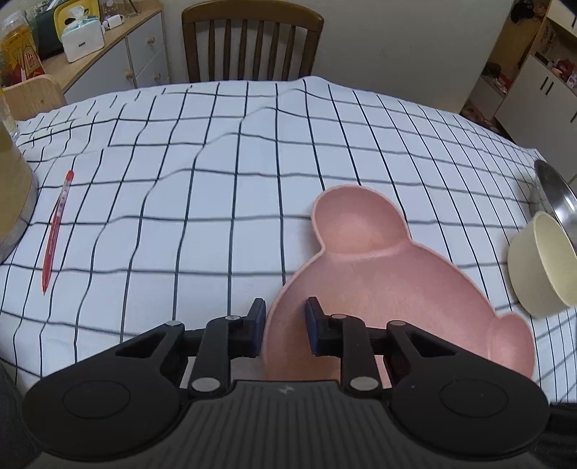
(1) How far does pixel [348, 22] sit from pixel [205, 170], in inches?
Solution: 34.2 in
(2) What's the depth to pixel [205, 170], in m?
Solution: I'd estimate 0.229 m.
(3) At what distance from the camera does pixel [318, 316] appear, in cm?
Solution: The camera is 11.4 cm from pixel [318, 316].
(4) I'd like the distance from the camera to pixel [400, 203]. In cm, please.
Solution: Close to 24.0 cm.
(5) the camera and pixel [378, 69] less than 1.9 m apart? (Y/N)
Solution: Y.
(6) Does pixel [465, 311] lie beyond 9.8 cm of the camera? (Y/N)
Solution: Y.
